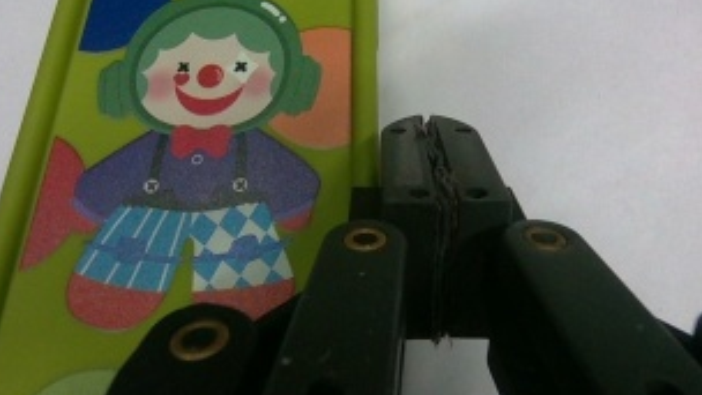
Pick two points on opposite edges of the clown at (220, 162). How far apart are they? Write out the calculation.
True size ≈ 4.2 cm
Edge pixels: (109, 156), (309, 167)
Size in pixels = sqrt((309 - 109)^2 + (167 - 156)^2) = 200 px
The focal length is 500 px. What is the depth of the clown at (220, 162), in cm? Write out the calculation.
Depth = focal length * true size / size in pixels = 500 * 4.2 / 200 = 10.5 cm
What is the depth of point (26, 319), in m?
0.091
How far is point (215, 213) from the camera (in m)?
0.099
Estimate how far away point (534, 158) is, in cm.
11.6
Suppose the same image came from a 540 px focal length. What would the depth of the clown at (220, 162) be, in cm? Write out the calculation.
Depth = focal length * true size / size in pixels = 540 * 4.2 / 200 = 11.3 cm
